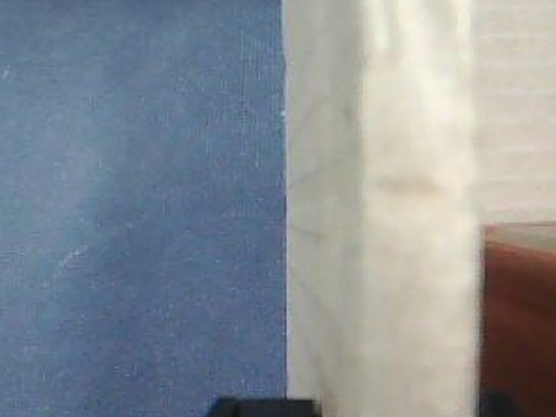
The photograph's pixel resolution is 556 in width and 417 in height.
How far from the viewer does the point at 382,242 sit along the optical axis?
0.076 metres

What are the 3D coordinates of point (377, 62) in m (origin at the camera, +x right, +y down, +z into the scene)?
(0.008, -0.012, 0.076)

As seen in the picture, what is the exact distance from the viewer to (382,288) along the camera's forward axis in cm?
7.6

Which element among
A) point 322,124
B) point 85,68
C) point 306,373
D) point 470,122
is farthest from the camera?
point 85,68

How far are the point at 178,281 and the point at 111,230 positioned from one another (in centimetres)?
5.5

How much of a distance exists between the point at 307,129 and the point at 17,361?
455 millimetres

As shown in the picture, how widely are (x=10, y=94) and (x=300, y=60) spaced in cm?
55.4

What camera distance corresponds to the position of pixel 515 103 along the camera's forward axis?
270 mm

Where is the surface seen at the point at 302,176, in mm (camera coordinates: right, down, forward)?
(4, -5, 146)

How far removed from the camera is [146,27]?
2.295 feet

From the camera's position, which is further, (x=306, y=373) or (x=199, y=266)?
(x=199, y=266)

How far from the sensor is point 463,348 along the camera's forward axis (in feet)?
0.248

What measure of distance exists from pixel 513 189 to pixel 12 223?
40.6 cm

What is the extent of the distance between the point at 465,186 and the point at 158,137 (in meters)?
0.582

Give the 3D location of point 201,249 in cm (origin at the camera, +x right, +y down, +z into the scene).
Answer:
(-4.9, 2.7, 60.3)

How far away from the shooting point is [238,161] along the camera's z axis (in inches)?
25.21

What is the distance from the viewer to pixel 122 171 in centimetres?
63.0

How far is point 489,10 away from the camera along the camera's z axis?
26.9cm

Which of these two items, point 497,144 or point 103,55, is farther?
point 103,55

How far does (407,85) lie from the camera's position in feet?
0.248

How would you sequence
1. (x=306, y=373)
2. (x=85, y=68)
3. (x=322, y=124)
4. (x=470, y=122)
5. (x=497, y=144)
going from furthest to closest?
1. (x=85, y=68)
2. (x=497, y=144)
3. (x=306, y=373)
4. (x=322, y=124)
5. (x=470, y=122)

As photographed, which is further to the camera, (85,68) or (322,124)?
(85,68)
